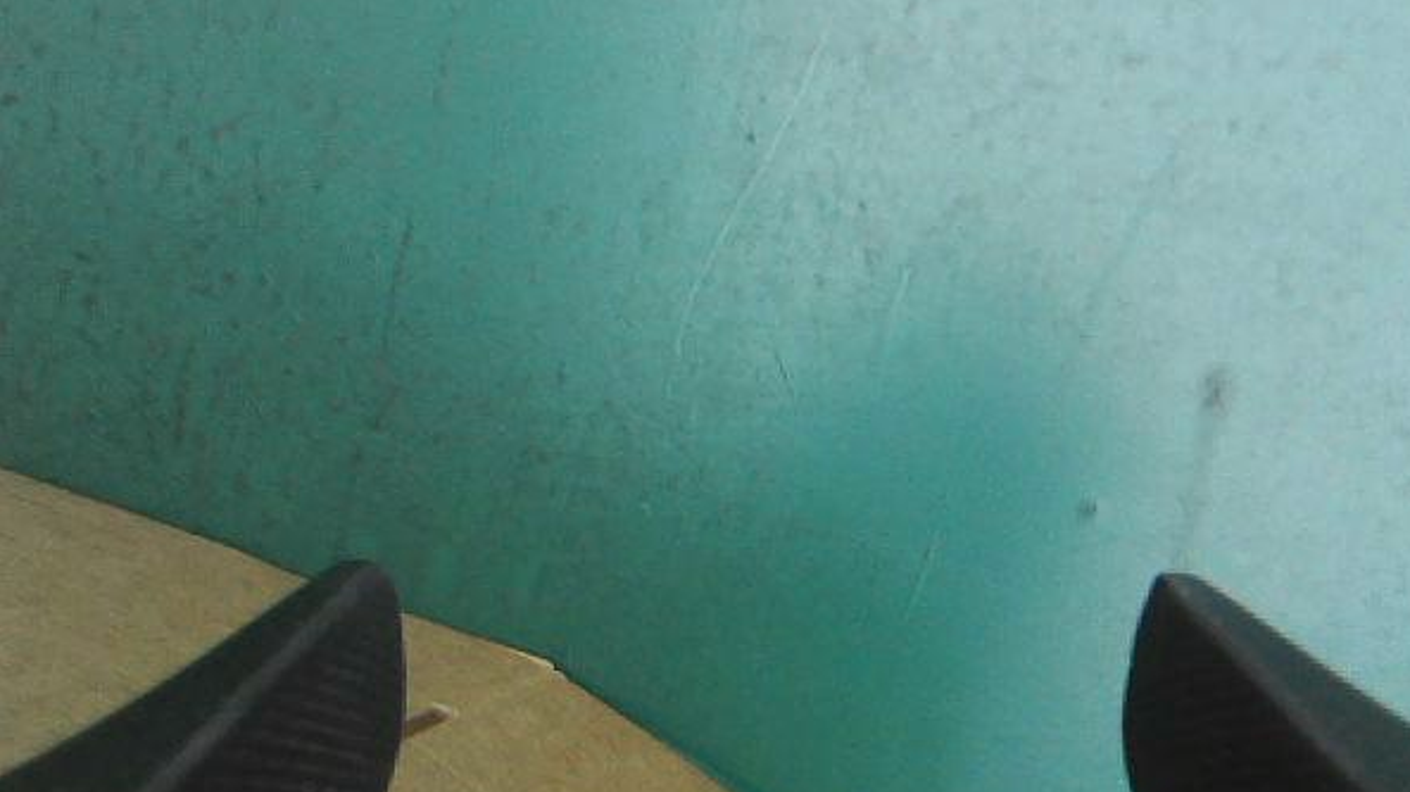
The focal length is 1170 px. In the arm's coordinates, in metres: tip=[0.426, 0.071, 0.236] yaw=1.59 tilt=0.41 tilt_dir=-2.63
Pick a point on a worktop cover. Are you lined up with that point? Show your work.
Worktop cover: at (781, 186)
Going straight down, the gripper lands at: (888, 483)
Offset right in the picture ≈ -0.027 m
Offset up in the picture ≈ 0.069 m
Picture right, in the arm's axes = (cos(yaw), sin(yaw)) = (cos(1.59), sin(1.59)) = (-0.019, 1.000)
Picture up, in the arm's axes = (-sin(yaw), cos(yaw)) = (-1.000, -0.019)
Move = offset right * picture right + offset up * picture up = -0.027 * (-0.019, 1.000) + 0.069 * (-1.000, -0.019) = (-0.068, -0.028) m
Target = tip + move = (0.426, 0.071) + (-0.068, -0.028) = (0.358, 0.043) m
Length of the move = sqrt((-0.068)^2 + (-0.028)^2) = 0.074 m
Lined up (within 0.02 m)? 0.074 >= 0.02, so no
